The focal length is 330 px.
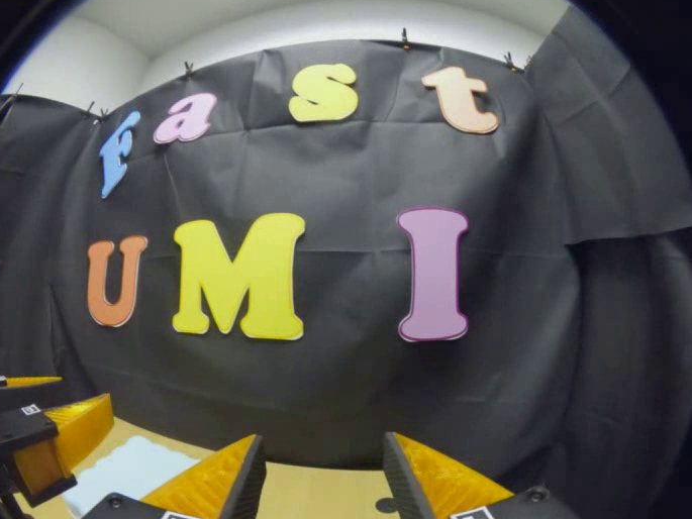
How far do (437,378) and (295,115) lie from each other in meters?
0.835

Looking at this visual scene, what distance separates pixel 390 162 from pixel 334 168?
0.438 ft

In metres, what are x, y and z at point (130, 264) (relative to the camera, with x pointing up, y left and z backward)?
(0.019, 0.625, -0.836)

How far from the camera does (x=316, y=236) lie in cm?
75.9

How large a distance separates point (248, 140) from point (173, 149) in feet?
0.850

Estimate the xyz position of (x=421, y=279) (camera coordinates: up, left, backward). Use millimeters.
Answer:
(-43, -165, -713)

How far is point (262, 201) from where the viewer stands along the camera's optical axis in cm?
79.3

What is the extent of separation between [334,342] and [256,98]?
2.598 feet

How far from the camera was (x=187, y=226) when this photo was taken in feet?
2.646

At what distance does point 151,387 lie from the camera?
77.8cm

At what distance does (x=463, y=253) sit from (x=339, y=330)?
343 mm

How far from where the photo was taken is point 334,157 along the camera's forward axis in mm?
799

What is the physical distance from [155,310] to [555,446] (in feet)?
4.172

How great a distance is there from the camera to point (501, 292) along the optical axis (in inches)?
28.71

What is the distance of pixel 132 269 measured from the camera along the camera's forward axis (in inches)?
32.80

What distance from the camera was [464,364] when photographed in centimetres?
69.9

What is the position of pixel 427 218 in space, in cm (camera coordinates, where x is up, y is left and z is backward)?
(11.0, -18.4, -73.6)

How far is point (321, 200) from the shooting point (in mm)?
775
